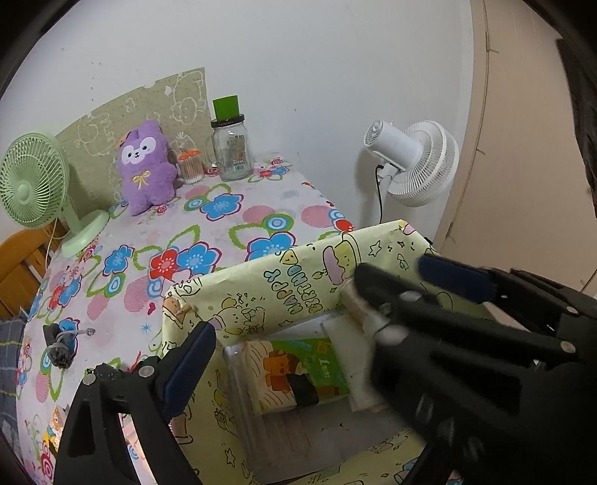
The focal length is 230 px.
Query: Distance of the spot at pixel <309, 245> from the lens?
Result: About 160 millimeters.
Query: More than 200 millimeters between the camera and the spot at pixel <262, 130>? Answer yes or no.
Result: Yes.
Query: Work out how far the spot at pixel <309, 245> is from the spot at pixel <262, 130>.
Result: Close to 531 millimeters.
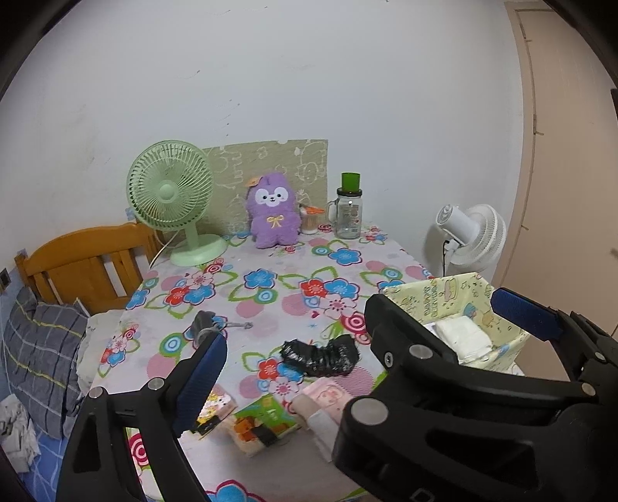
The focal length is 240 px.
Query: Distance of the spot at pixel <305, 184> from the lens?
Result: About 740 millimeters.
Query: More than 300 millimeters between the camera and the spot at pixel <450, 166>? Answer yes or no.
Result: Yes.
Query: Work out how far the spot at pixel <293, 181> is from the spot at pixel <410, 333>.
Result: Close to 707 millimeters.
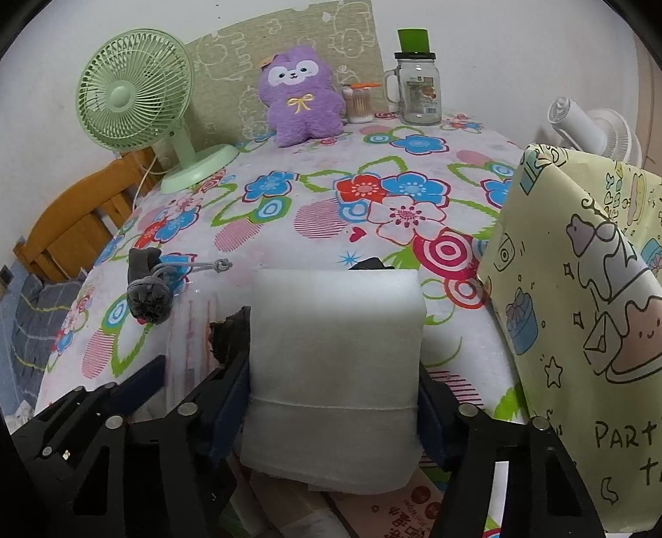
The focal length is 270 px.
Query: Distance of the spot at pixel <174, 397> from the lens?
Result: About 135 millimeters.
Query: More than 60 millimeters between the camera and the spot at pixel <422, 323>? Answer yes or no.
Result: Yes.
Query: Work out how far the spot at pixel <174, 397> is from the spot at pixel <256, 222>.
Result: Close to 184 millimeters.
